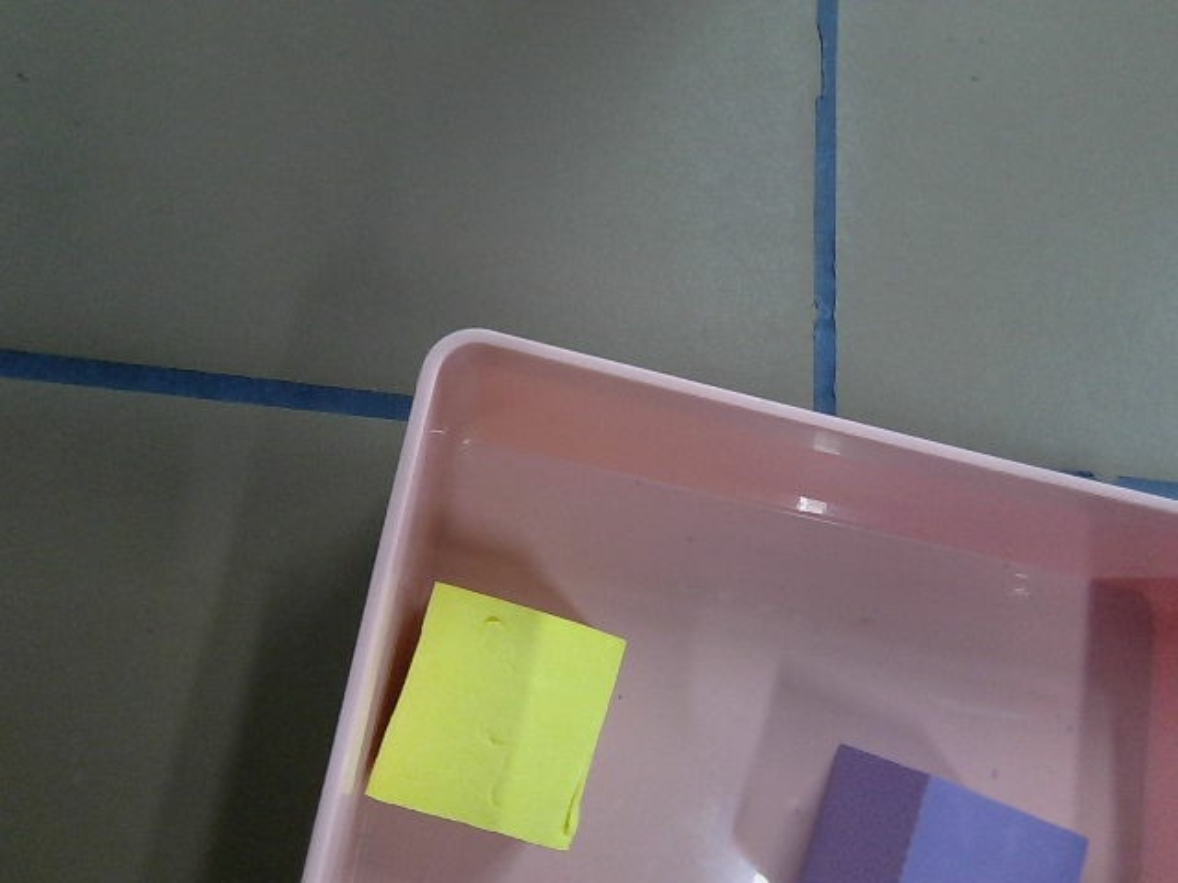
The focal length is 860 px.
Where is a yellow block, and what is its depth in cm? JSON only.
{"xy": [501, 709], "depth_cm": 25.0}
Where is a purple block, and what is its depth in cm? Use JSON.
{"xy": [897, 823], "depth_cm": 27.6}
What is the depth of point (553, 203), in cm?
35.0
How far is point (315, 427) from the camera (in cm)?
31.7
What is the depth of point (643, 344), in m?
0.35
